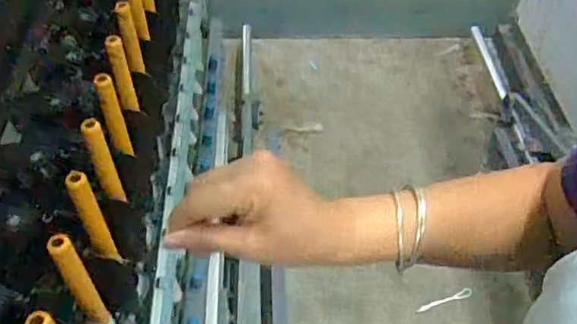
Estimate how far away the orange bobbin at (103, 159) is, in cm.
57.9
